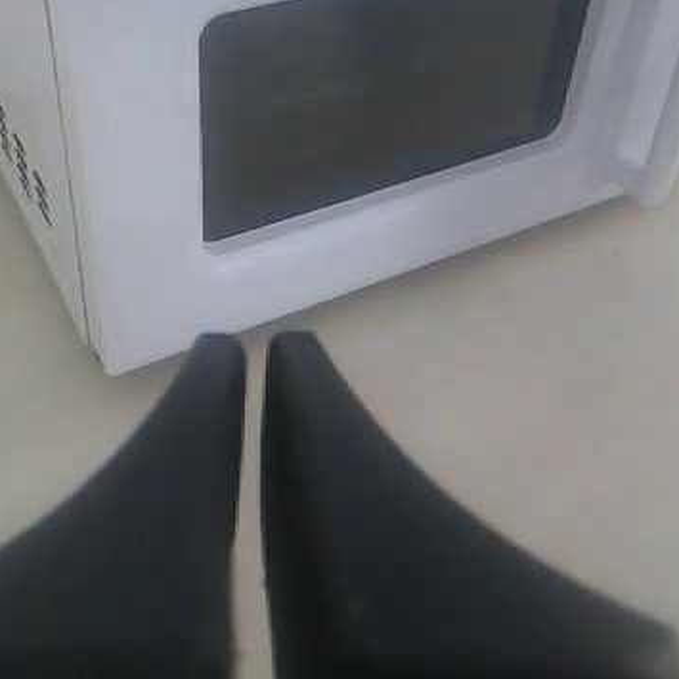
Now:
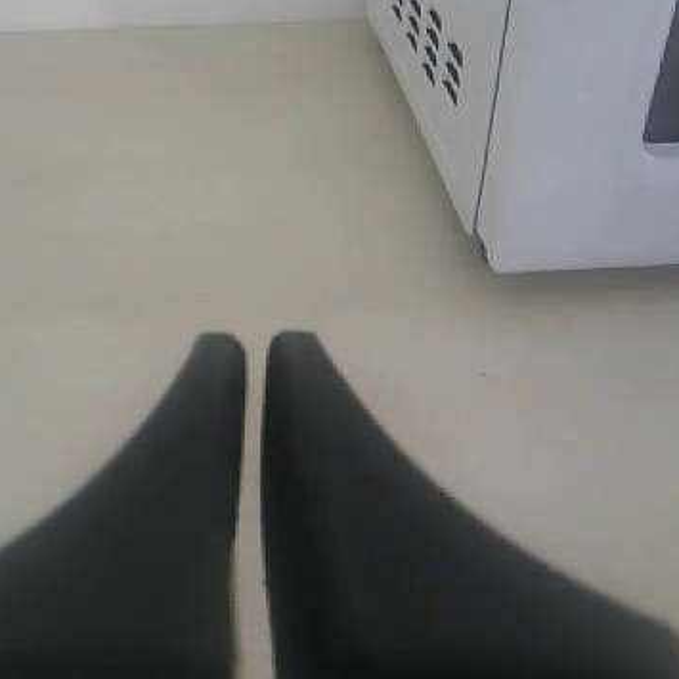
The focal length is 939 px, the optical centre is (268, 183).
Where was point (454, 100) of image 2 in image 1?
[48, 222]
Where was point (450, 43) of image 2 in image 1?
[34, 171]
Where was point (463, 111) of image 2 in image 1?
[57, 237]
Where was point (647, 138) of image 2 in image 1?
[206, 240]
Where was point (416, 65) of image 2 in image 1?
[14, 175]
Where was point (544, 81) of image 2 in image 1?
[110, 223]
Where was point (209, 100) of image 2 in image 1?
out of view
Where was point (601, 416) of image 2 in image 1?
hidden
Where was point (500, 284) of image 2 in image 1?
[121, 376]
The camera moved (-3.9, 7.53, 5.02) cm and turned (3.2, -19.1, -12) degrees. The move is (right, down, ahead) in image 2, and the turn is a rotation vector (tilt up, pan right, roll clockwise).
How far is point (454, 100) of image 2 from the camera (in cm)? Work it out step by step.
Match in image 1: (48, 222)
Lens distortion: small
Without the rotation = (48, 222) rotated by (-3.2, 19.1, 12) degrees = (354, 260)
Shift in y = 260 - 100 = 160 px
Pixels from centre = 260 - 183 = 77 px
Depth = (focal length × move down - pixels from centre × move ahead) / shift = (939 × 7.53 - 77 × 5.02) / 160 = (7070.67 - 386.54) / 160 = 6684.13 / 160 = 41.8 cm
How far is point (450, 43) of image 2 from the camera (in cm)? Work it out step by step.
Match in image 1: (34, 171)
Lens distortion: small
Without the rotation = (34, 171) rotated by (-3.2, 19.1, 12) degrees = (352, 208)
Shift in y = 208 - 43 = 165 px
Pixels from centre = 208 - 183 = 25 px
Depth = (focal length × move down - pixels from centre × move ahead) / shift = (939 × 7.53 - 25 × 5.02) / 165 = (7070.67 - 125.5) / 165 = 6945.17 / 165 = 42.1 cm
